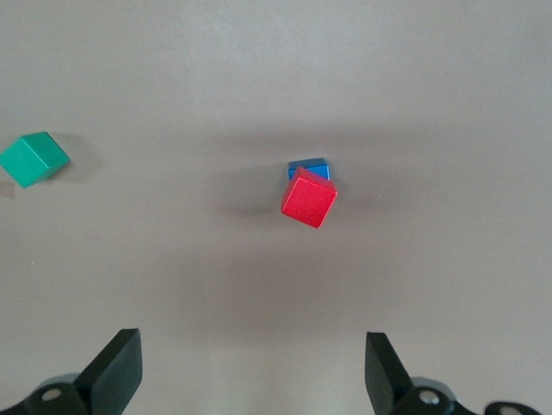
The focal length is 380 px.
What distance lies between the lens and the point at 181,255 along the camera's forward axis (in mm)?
566

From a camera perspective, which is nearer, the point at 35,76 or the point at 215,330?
the point at 35,76

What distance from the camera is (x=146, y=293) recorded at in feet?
1.93

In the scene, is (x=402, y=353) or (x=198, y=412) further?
(x=198, y=412)

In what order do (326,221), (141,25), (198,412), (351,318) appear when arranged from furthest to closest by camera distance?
(198,412) → (351,318) → (326,221) → (141,25)

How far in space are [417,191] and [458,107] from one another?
121 millimetres

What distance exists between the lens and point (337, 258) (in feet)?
1.83

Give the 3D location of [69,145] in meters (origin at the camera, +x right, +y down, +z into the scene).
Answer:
(-0.280, -0.084, 0.519)

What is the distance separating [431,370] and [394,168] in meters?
0.34

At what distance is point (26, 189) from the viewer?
54.1cm

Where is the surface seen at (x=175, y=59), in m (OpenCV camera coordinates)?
(-0.127, -0.186, 0.478)

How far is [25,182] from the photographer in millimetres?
487

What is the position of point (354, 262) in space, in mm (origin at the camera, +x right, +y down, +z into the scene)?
(114, 80, 560)

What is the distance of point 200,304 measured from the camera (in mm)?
592

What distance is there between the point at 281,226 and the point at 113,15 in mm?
346

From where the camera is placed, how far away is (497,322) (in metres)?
0.58

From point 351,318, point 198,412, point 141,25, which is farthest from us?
point 198,412

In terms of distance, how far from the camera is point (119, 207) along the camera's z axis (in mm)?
545

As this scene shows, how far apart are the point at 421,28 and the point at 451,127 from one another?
0.431 ft

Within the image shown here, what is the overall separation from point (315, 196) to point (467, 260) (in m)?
0.28

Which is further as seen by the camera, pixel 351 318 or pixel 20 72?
pixel 351 318

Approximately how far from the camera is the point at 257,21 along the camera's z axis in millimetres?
460

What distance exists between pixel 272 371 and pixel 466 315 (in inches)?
12.56
